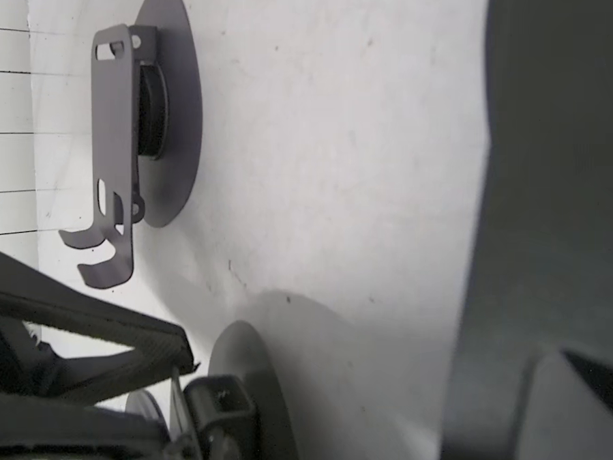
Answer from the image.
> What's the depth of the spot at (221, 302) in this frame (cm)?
14.1
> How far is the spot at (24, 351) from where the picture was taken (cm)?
13.5
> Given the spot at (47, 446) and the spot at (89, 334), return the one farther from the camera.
spot at (89, 334)
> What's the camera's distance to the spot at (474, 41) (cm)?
6.7
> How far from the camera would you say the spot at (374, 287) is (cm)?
9.0
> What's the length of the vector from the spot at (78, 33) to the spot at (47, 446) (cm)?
26.6
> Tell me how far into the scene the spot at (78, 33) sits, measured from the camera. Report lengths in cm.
28.0
